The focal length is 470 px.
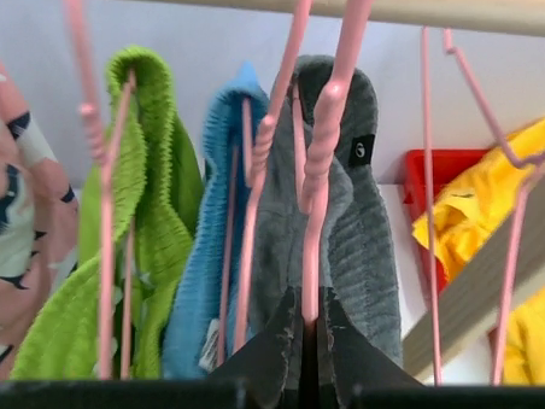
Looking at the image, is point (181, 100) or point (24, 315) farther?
point (181, 100)

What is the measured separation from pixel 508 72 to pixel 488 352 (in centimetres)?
40.2

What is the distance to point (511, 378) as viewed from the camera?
23.46 inches

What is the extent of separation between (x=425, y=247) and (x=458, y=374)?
195 millimetres

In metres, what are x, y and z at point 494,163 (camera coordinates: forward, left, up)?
(0.737, -0.361, 0.068)

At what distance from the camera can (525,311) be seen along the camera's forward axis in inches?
23.60

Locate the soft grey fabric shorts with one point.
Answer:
(357,223)

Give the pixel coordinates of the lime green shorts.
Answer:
[145, 212]

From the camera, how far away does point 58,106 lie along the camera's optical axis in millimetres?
643

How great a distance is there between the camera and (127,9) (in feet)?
1.747

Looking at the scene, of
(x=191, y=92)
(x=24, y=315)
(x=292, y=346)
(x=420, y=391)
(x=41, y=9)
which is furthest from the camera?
(x=191, y=92)

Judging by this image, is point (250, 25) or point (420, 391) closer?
point (420, 391)

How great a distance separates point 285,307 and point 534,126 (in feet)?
2.435

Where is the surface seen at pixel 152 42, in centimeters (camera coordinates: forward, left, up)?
(56.8, 13.6, 18.5)

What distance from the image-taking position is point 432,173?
78.3 cm

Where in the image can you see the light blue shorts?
(211, 235)

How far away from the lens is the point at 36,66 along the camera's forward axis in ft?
1.935

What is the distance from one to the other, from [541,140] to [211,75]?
0.521 meters

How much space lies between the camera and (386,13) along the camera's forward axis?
140mm

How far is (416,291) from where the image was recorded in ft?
2.310

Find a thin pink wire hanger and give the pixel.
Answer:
[309,249]
